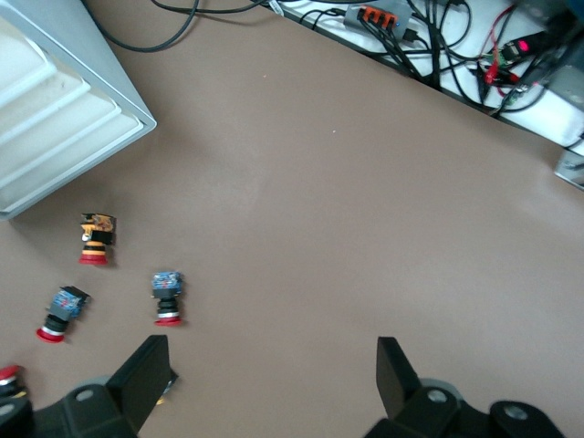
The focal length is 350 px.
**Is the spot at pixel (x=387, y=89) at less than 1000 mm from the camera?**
yes

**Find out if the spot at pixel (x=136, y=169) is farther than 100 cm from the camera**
no

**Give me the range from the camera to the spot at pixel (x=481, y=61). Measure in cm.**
~53.7 cm

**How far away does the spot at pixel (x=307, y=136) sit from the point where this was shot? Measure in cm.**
~54.2 cm

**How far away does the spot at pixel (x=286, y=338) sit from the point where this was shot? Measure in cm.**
~52.8 cm

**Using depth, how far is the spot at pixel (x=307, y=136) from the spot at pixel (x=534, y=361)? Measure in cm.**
~47.4 cm

